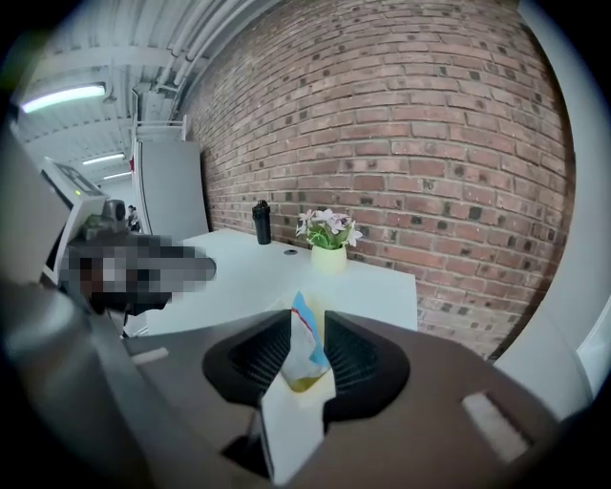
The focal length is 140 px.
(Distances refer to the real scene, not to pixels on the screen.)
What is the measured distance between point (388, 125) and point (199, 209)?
140.5 cm

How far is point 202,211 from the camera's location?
3.619 feet

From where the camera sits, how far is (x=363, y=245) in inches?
20.20

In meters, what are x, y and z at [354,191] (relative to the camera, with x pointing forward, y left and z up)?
(0.473, -0.164, 0.176)

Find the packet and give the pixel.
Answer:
[307,345]

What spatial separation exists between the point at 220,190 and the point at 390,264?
1.21 metres

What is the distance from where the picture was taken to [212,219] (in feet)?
4.01

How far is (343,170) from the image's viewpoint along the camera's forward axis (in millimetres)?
472

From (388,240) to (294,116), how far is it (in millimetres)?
620

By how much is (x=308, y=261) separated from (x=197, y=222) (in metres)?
1.14

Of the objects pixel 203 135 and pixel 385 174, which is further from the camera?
pixel 203 135

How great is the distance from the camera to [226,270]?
46.6 centimetres

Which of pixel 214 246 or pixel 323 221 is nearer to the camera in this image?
pixel 323 221

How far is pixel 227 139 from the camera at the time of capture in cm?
78.2

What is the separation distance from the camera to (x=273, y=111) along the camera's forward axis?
539 millimetres

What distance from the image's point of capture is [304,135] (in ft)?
1.66

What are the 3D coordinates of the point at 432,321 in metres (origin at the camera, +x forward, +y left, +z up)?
(0.418, -0.494, -0.313)

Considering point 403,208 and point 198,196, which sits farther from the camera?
point 198,196
